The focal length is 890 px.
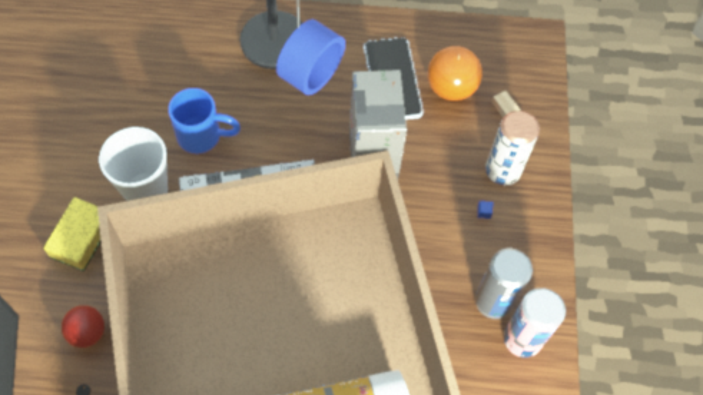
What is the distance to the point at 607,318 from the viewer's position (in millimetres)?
2245

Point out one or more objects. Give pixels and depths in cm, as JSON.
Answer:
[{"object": "can", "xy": [534, 322], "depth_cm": 110.6}, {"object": "box", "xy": [377, 115], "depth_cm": 119.0}]

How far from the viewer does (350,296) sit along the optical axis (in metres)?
1.249

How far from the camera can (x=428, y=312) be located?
112.0 cm

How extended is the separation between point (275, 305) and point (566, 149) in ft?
1.655

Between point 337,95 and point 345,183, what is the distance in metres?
0.201

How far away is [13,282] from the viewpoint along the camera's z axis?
1243 millimetres

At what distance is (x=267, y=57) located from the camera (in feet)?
4.615

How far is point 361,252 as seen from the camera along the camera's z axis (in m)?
1.278

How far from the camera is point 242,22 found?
4.767 ft

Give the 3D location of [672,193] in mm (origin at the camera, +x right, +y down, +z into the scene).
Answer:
(854, -11, 2403)

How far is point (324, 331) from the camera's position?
4.021ft

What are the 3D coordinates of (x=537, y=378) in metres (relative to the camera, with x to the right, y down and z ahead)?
(0.250, 0.243, 1.211)
